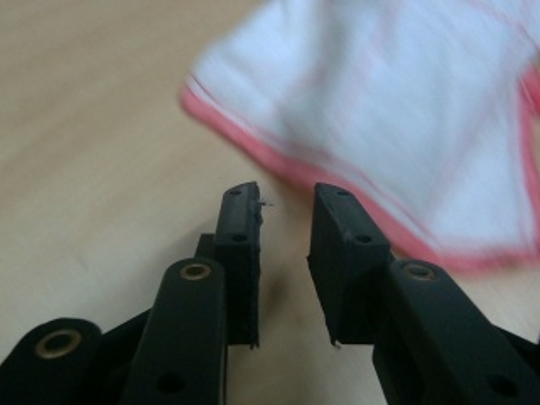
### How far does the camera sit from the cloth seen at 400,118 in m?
0.155 metres.

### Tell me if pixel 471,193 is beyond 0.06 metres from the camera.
Yes.

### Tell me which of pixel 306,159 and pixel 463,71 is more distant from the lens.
Pixel 463,71.

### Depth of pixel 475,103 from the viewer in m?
0.161 metres.

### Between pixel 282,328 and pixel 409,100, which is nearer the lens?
Pixel 282,328.

